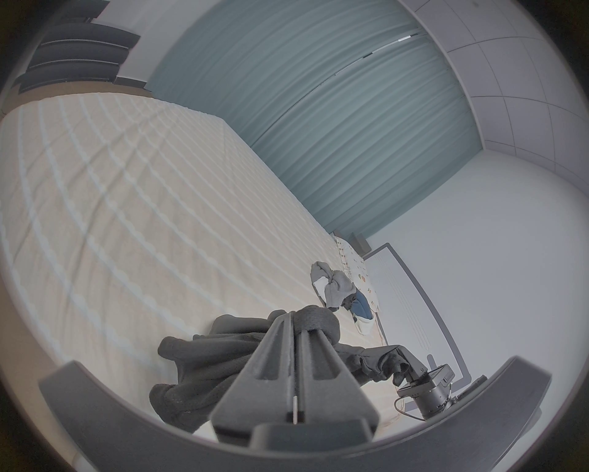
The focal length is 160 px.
depth check: the surface at (321, 302) vs the surface at (412, 129), which is farther
=> The surface at (412, 129).
So how far is the surface at (419, 279) from the surface at (202, 314)? Roughly is fine. Don't use digits.
=> One hundred fifty-one centimetres.
how far is the surface at (356, 148) from the surface at (412, 129) in real life
Roughly is fine. Don't use digits.
=> Seventy centimetres.
Verify: the surface at (202, 314) has smaller depth from the camera than the surface at (241, 136). Return a boolean.
=> True
I need the actual distance from the surface at (241, 136) to the surface at (182, 195), not the on-screen one. Roughly is fine. Don't use digits.
=> One hundred thirty-six centimetres.
Please tell me the depth of the surface at (182, 195) as seen from the camera. Roughly is fine. Don't use digits.
=> Thirty-five centimetres.
Range to the surface at (356, 148)? Roughly is fine. Don't use digits.
=> One hundred forty centimetres.
i need the depth for the surface at (419, 279)
Roughly is fine. Don't use digits.
=> One hundred ten centimetres.
